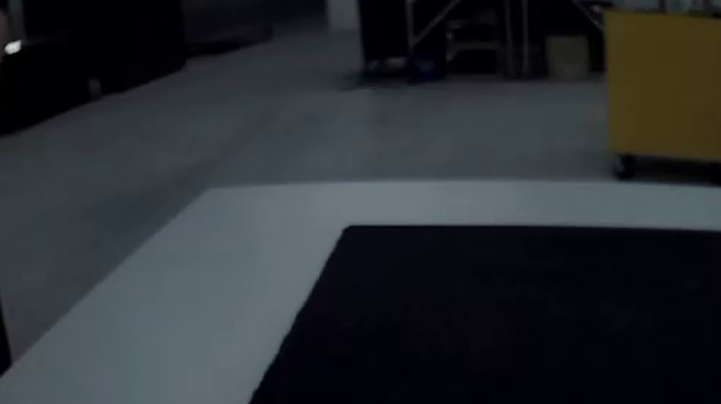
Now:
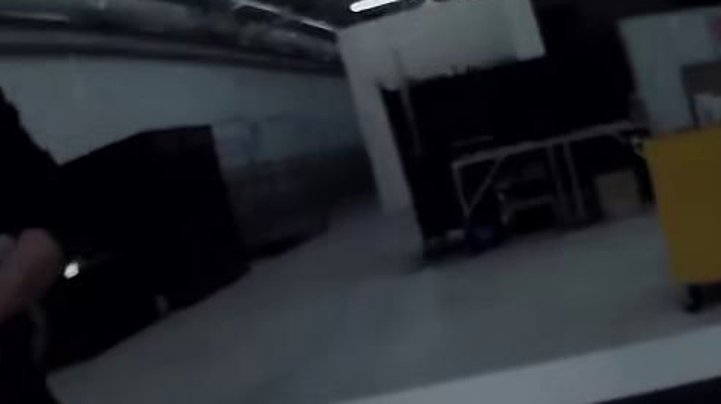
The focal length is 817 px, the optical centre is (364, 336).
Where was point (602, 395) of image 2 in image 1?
[526, 220]
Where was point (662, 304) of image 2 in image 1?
[593, 168]
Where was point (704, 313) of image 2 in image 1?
[633, 182]
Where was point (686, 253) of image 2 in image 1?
[626, 125]
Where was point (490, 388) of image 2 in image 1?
[411, 194]
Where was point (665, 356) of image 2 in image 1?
[597, 198]
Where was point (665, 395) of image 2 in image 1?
[592, 233]
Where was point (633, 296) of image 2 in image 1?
[564, 154]
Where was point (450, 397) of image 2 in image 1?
[369, 195]
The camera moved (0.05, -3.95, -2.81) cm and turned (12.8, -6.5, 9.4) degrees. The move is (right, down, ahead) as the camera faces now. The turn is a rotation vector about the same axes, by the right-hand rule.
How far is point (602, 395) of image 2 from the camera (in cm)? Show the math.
Same point in image 1: (526, 220)
Lens distortion: too large to triangulate
Depth ≈ 95.5 cm
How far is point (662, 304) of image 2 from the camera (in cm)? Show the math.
Same point in image 1: (593, 168)
Lens distortion: too large to triangulate
Depth ≈ 429.2 cm
